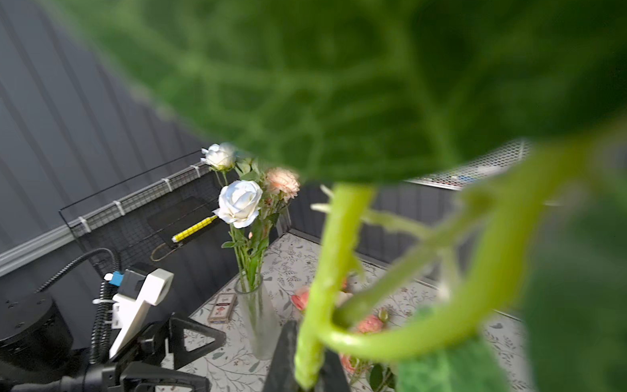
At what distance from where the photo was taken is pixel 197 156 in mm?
794

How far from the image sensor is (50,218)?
57.1 centimetres

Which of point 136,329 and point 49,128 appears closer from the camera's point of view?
point 136,329

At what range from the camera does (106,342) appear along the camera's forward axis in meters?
0.296

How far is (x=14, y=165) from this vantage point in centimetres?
51.3

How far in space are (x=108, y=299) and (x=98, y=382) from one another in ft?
0.252

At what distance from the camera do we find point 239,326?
763 mm

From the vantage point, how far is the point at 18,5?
0.474 metres

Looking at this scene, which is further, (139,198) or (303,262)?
(303,262)

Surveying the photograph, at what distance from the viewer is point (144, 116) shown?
67.1 cm

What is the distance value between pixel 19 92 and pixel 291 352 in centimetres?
74.0

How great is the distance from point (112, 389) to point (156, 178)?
558mm

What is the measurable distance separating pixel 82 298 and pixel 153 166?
33.7 cm

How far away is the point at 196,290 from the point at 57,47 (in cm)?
69.6

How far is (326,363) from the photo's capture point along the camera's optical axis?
75 mm

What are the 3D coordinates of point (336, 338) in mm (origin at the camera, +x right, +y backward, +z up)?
(6, -79, -38)

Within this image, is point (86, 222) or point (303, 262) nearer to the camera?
point (86, 222)

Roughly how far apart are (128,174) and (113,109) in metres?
0.149

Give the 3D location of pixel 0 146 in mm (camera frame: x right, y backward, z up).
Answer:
(-599, -494, 90)

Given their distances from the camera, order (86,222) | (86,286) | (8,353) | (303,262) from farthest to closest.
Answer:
(303,262) > (86,286) > (86,222) > (8,353)

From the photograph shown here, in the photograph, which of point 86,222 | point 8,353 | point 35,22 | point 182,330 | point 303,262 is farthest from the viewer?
point 303,262

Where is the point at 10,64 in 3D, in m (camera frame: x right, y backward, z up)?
(-0.572, -0.481, 0.234)

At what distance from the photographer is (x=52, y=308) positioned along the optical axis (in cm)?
27.4
